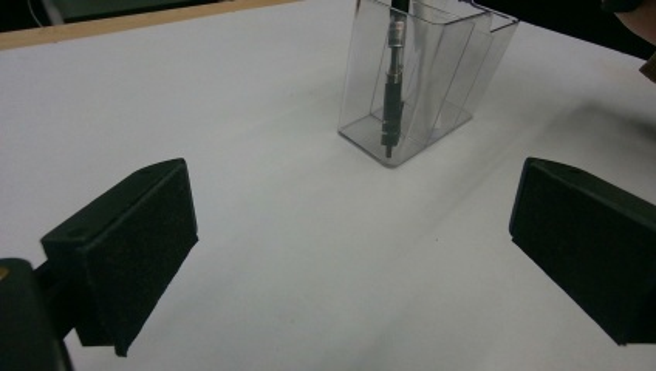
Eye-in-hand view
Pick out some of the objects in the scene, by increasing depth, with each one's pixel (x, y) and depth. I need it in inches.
1. clear plastic pen holder: [454, 50], 7.8 in
2. black pen: [393, 105], 8.5 in

